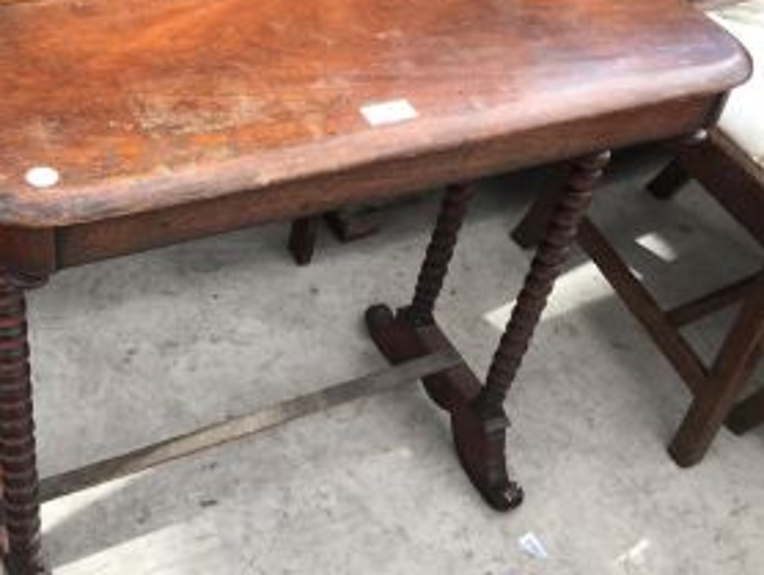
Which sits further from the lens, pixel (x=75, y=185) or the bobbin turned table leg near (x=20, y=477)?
The bobbin turned table leg near (x=20, y=477) is further.

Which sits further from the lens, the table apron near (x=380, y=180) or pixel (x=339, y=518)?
Pixel (x=339, y=518) is further.

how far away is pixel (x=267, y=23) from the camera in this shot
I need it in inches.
Close to 58.3 inches.

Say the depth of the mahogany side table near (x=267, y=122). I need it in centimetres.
It's 137.1 centimetres away.

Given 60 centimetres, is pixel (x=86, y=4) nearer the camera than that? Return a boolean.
false

